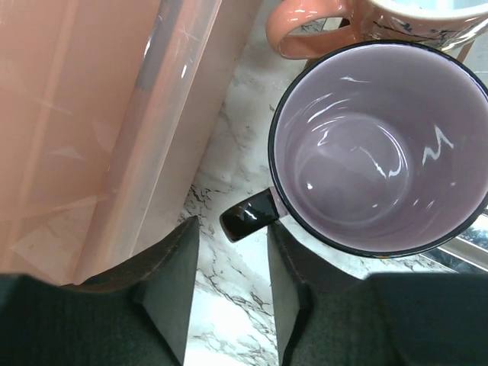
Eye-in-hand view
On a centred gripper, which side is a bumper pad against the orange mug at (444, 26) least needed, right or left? left
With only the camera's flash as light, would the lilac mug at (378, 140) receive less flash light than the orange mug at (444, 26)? yes
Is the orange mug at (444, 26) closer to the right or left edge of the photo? right
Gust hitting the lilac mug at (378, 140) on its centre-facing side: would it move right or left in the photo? right
